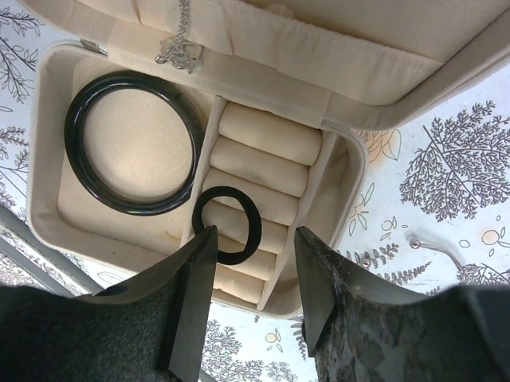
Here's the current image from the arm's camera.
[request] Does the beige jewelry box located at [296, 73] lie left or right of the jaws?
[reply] right
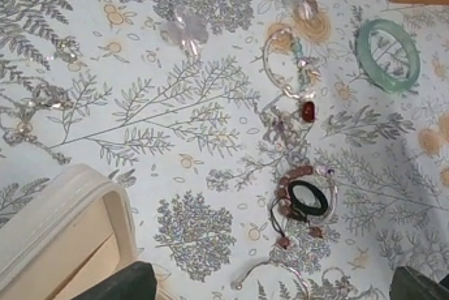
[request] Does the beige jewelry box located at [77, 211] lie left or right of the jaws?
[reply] left
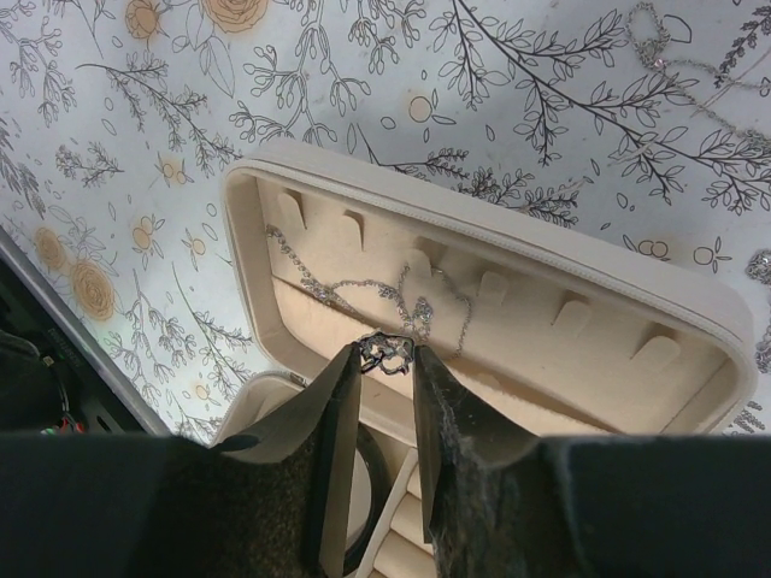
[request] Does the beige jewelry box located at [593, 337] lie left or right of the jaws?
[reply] right
